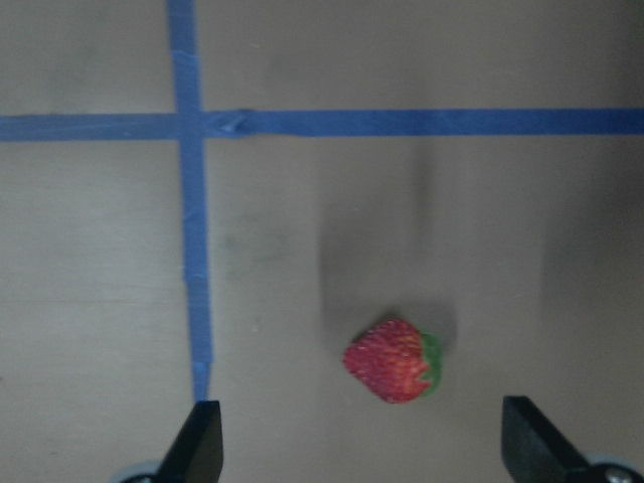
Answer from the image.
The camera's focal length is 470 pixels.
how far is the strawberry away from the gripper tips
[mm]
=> That's about 26 millimeters.
